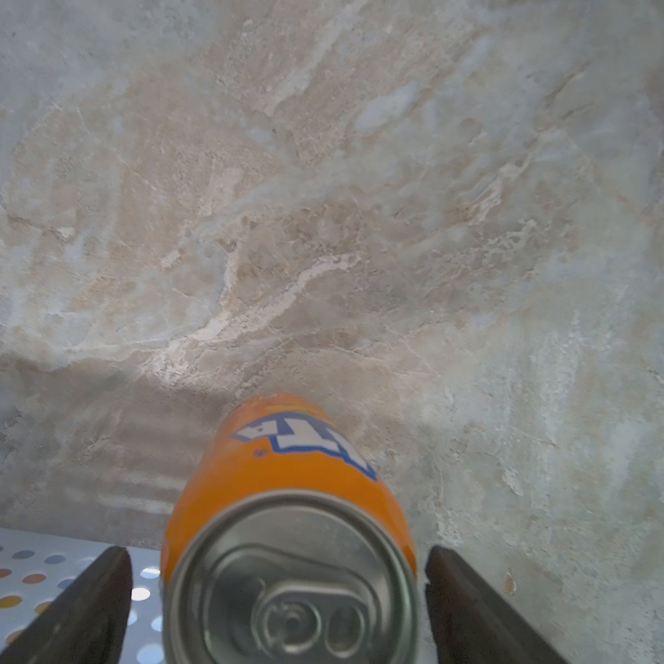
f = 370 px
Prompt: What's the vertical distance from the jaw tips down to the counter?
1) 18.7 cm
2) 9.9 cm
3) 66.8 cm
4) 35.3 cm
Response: 2

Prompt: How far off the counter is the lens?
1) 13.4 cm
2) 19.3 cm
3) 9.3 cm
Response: 2

